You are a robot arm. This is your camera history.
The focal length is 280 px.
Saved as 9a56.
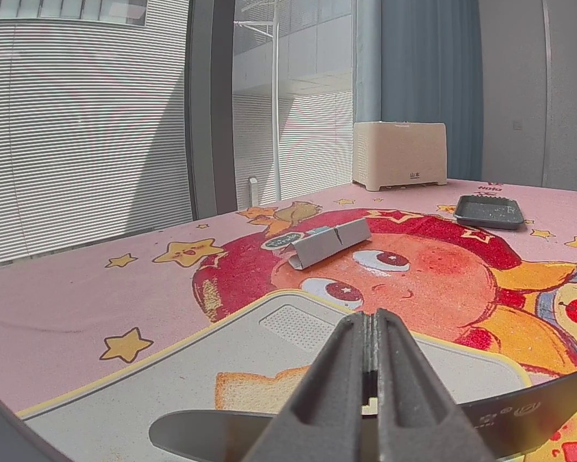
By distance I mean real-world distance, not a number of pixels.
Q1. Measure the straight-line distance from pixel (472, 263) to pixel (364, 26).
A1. approximately 38.4 inches

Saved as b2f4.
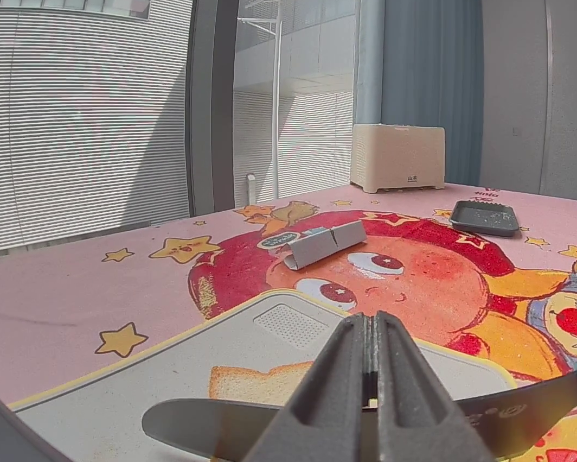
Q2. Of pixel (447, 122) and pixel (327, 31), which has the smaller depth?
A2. pixel (327, 31)

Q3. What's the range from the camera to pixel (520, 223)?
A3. approximately 14.7 inches

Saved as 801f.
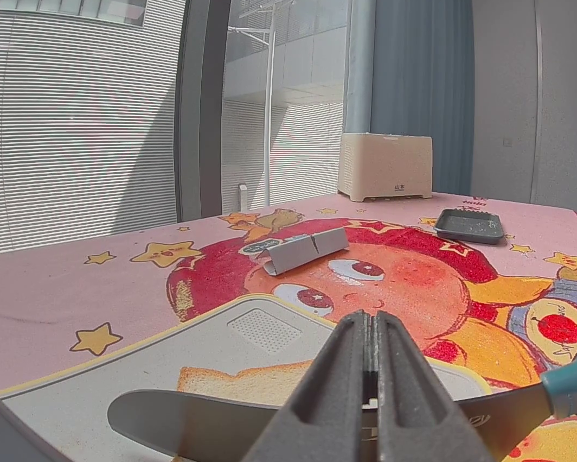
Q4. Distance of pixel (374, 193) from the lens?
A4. approximately 25.0 inches

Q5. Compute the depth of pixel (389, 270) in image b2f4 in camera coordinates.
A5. approximately 11.1 inches

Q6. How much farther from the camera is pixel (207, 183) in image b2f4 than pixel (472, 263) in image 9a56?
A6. 20.3 inches

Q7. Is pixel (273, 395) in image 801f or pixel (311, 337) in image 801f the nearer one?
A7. pixel (273, 395) in image 801f

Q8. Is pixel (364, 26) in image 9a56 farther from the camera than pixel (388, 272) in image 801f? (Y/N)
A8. Y

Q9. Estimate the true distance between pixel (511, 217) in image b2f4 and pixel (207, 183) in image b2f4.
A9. approximately 28.4 inches

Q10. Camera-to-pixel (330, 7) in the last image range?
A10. approximately 40.6 inches

